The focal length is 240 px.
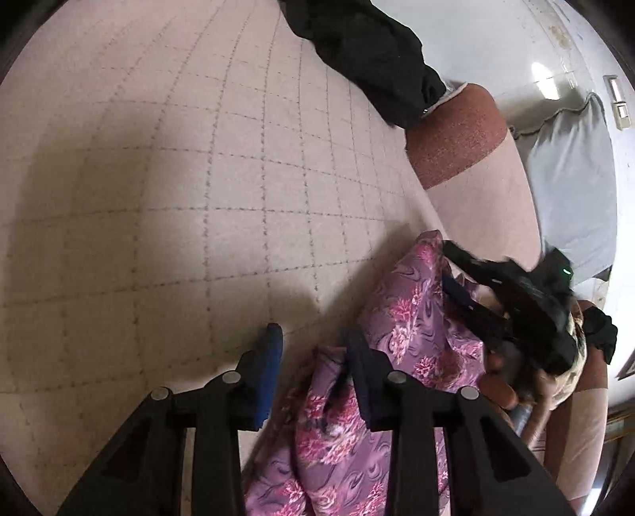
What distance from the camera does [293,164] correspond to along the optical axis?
0.160 m

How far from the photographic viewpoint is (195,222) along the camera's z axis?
10.7 cm

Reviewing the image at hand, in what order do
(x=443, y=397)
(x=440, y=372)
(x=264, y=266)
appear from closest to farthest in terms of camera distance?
(x=443, y=397) < (x=264, y=266) < (x=440, y=372)

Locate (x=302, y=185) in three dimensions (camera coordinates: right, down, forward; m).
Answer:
(-0.010, -0.053, 0.162)

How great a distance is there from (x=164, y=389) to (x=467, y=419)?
100 mm

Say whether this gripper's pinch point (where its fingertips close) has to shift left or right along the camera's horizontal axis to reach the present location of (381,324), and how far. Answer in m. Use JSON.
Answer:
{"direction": "right", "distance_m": 0.039}

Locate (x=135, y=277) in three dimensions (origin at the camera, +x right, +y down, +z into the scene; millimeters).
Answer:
(-77, 6, 83)

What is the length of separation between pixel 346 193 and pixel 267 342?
14.0 cm

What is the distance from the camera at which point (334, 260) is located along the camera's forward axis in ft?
0.558

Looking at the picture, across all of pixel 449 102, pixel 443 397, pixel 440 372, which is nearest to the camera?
pixel 443 397

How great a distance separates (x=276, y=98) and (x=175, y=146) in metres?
0.099

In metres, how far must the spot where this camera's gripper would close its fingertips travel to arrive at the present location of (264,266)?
0.043

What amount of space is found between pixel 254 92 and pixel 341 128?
0.096 m

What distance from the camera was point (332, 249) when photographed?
17.1cm

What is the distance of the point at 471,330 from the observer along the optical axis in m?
0.198

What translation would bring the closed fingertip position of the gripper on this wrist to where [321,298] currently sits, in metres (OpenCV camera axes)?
(0.003, -0.012, 0.024)

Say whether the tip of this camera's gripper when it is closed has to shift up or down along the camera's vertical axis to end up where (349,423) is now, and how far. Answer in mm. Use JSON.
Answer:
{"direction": "down", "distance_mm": 43}

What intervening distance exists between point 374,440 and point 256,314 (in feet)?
0.393

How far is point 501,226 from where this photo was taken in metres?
0.390

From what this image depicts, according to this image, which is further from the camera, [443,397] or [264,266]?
[264,266]

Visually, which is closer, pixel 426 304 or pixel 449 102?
pixel 426 304

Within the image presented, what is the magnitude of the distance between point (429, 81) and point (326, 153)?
9.44 inches

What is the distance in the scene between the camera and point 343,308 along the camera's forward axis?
167mm

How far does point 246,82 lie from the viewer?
0.142m

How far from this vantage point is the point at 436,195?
1.209 feet

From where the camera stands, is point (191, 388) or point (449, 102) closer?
point (191, 388)

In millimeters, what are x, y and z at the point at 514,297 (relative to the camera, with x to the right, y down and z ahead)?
(178, 31, 165)
